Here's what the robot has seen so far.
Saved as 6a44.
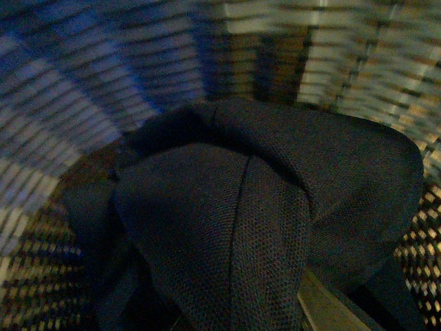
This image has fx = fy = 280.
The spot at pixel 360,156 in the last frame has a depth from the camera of 0.100 m.
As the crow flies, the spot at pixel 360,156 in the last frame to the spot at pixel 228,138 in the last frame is 0.049 m.
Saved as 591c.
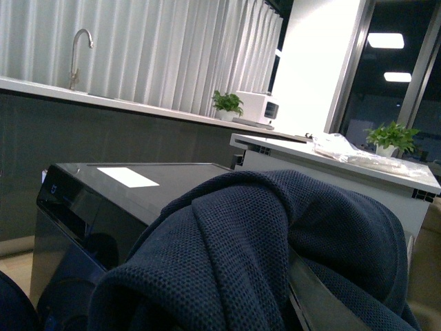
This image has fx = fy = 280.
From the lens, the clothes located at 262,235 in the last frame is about 0.069 m away.
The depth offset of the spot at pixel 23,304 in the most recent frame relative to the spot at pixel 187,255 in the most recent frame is 0.468 m.
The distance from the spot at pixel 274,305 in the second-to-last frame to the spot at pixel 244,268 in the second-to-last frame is 0.011 m.
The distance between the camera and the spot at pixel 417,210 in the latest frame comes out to 0.670 m.
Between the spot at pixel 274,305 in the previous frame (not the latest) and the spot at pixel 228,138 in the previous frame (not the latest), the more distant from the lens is the spot at pixel 228,138 in the previous frame (not the latest).
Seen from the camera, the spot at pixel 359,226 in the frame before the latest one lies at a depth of 0.103 m.
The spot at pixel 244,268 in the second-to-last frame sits 0.062 m from the camera.
